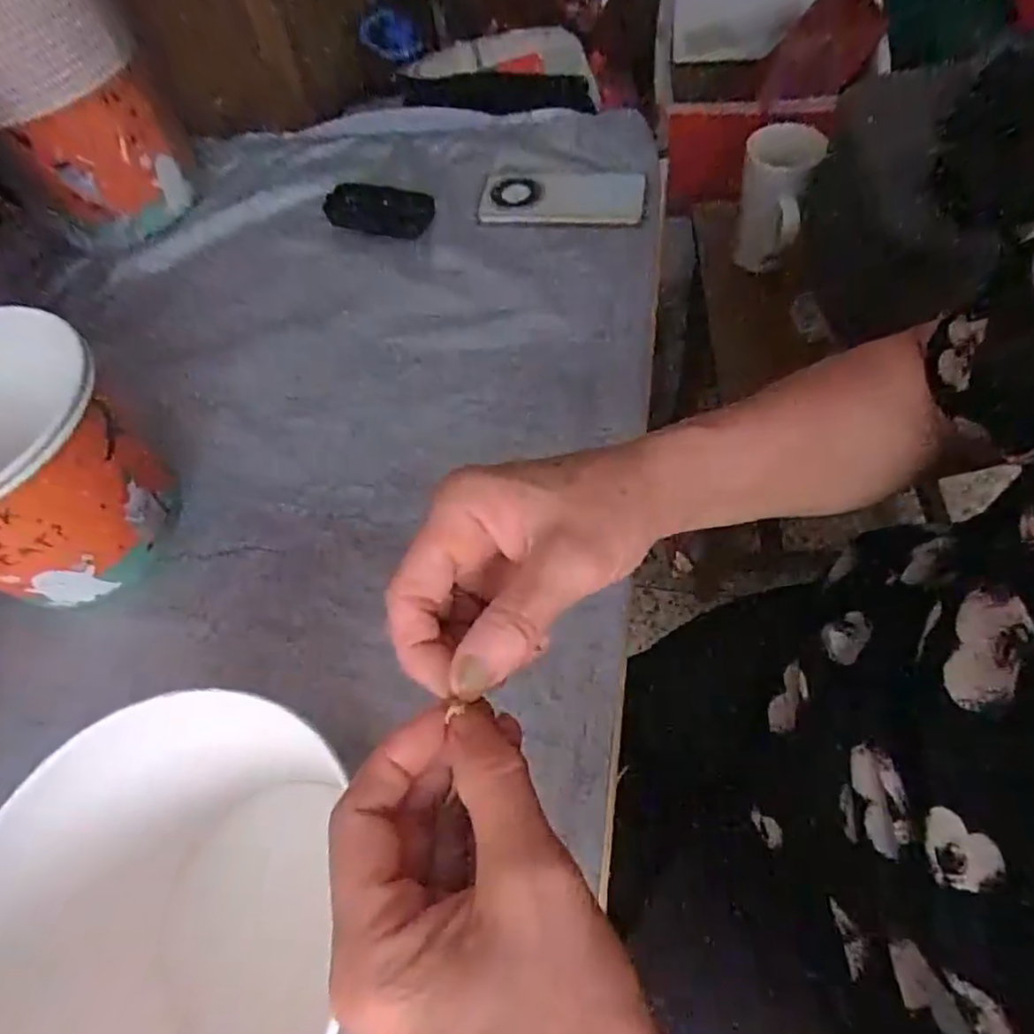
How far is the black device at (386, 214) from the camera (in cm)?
62.7
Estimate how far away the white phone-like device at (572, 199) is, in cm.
64.0
